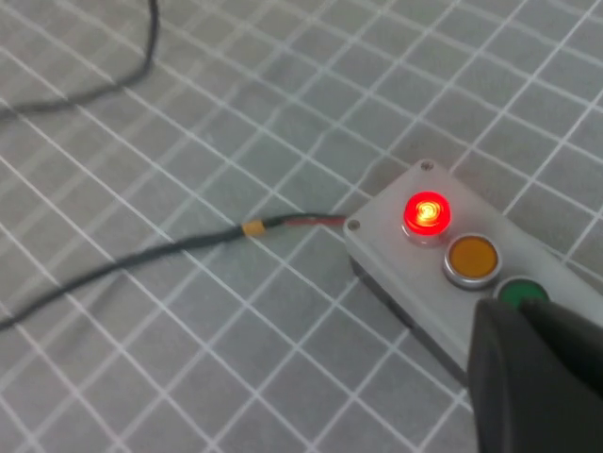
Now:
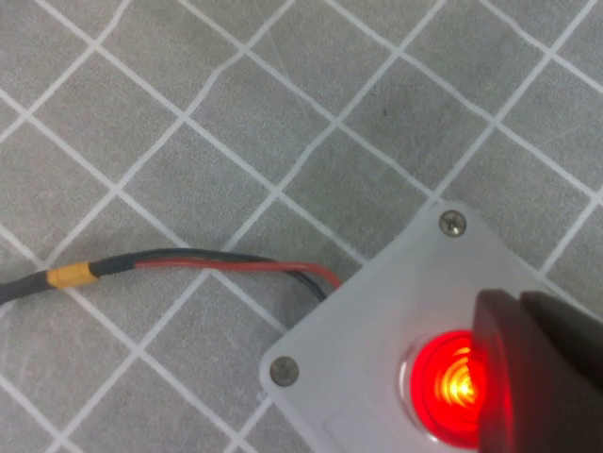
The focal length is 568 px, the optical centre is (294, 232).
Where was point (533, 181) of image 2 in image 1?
[494, 174]
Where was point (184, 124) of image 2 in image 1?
[307, 160]
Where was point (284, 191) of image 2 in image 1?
[358, 187]
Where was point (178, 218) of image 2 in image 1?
[304, 203]
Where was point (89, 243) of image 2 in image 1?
[259, 216]
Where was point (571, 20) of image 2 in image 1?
[514, 96]
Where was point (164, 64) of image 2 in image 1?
[296, 134]
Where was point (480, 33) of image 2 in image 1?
[462, 107]
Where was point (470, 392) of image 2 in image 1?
[424, 209]
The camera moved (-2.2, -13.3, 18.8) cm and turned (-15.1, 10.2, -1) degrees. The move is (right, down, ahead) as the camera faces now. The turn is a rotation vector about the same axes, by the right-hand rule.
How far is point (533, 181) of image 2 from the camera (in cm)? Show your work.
In image 1: (494, 174)
Lens distortion: small
With the camera's turn undone = (494, 174) rotated by (15.1, -10.2, 1) degrees = (396, 24)
Parallax in y = 24 − 181 = -157 px
Pixels from centre = 24 − 232 = -208 px
Depth = (focal length × move down − pixels from centre × move ahead) / parallax = (568 × (-13.3) − (-208) × 18.8) / (-157) = (-7554.4 − (-3910.4)) / (-157) = -3644 / (-157) = 23.2 cm
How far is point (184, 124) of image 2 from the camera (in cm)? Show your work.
In image 1: (307, 160)
Lens distortion: small
With the camera's turn undone = (307, 160) rotated by (15.1, -10.2, 1) degrees = (205, -4)
Parallax in y = -4 − 124 = -128 px
Pixels from centre = -4 − 232 = -236 px
Depth = (focal length × move down − pixels from centre × move ahead) / parallax = (568 × (-13.3) − (-236) × 18.8) / (-128) = (-7554.4 − (-4436.8)) / (-128) = -3117.6 / (-128) = 24.4 cm
